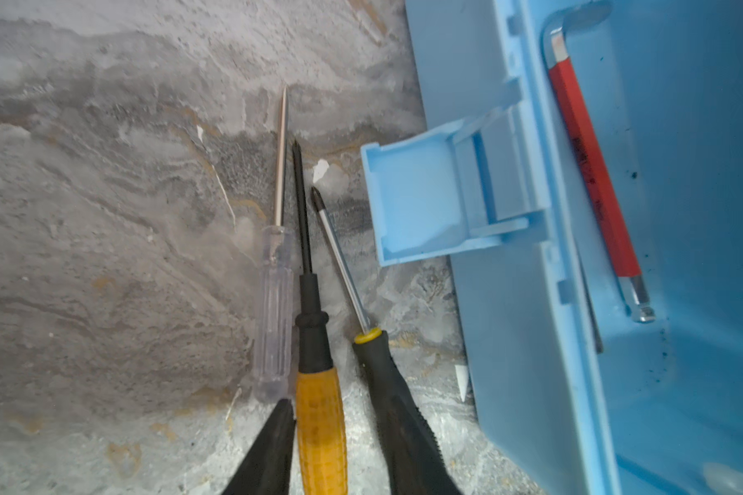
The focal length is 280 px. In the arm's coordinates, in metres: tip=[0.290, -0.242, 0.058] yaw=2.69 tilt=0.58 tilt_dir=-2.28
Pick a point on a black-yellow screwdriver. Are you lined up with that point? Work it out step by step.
Black-yellow screwdriver: at (417, 468)
Where the gripper would land: (325, 384)
Error right in the picture ~ 0.013 m
Error up in the picture ~ 0.002 m
Picture right, in the arm's axes = (cos(yaw), sin(yaw)) = (cos(2.69), sin(2.69)) = (-0.900, 0.436)
Picture up, in the arm's axes = (-sin(yaw), cos(yaw)) = (-0.436, -0.900)
Move = error right * picture right + error up * picture up = 0.013 * (-0.900, 0.436) + 0.002 * (-0.436, -0.900) = (-0.013, 0.004) m
Goal = tip + move = (0.290, -0.242) + (-0.013, 0.004) = (0.277, -0.238) m
Length of the move = sqrt((-0.013)**2 + 0.004**2) = 0.014 m
Lined up (within 0.02 m)? 0.014 < 0.02, so yes
